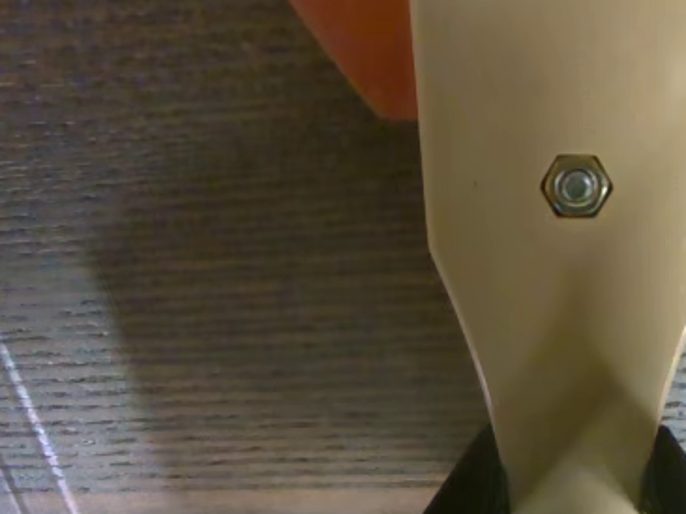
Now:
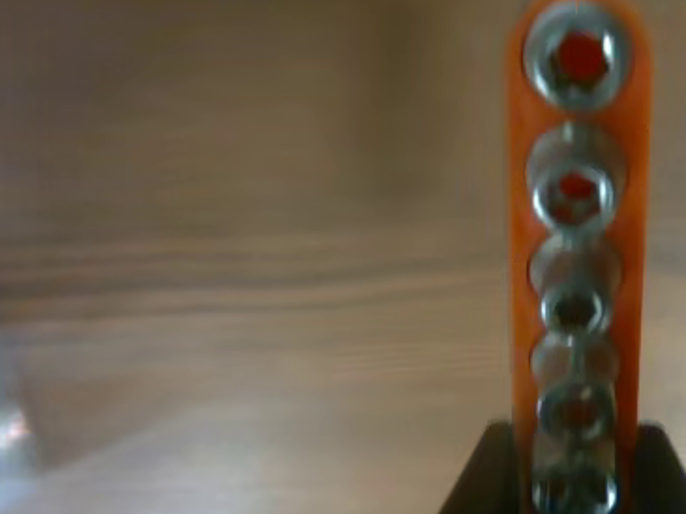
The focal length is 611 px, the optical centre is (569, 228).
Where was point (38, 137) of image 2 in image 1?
[149, 264]
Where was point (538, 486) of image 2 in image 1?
on the gripper
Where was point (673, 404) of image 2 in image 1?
out of view
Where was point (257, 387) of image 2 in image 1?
out of view
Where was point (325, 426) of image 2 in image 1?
out of view
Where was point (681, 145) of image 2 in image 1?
out of view
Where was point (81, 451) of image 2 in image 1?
out of view
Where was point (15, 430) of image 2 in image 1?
out of view
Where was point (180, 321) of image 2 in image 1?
out of view
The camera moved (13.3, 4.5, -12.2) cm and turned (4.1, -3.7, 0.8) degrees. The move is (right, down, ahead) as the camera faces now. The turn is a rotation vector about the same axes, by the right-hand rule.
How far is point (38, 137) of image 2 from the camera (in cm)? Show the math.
Same point in image 1: (149, 264)
Lens distortion: too large to triangulate
Depth by eye ≈ 21.4 cm
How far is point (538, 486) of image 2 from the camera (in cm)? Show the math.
Same point in image 1: it moves with the camera, so can't triangulate
Depth by eye ≈ 7.2 cm
